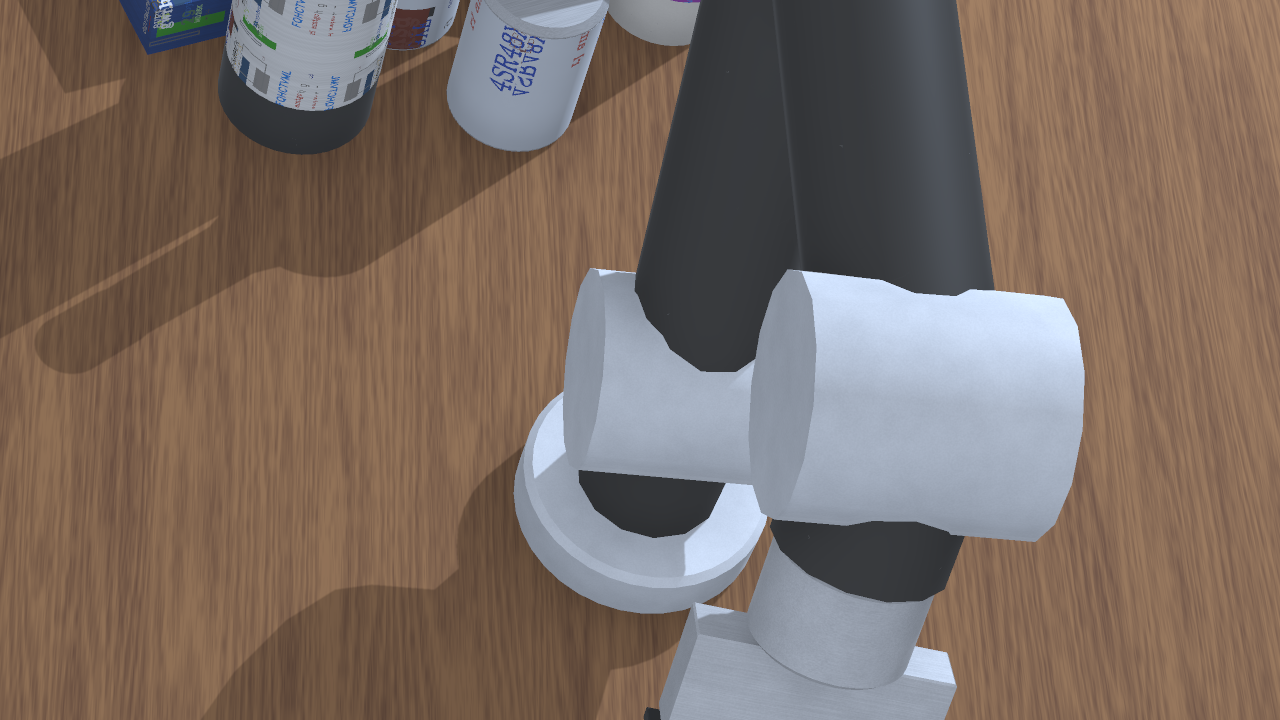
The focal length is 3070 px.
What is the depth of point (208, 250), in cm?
167.5
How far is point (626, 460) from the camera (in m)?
1.510
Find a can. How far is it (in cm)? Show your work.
Location: (522, 69)
Edge pixels: (458, 48), (582, 82)
Apparent size = sqrt((582 - 458)^2 + (82 - 48)^2) = 129 px
Physical size: about 7.2 cm
Depth = focal length * physical size / apparent size = 3070 * 7.2 / 129 = 171.3 cm
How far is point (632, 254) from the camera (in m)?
1.739
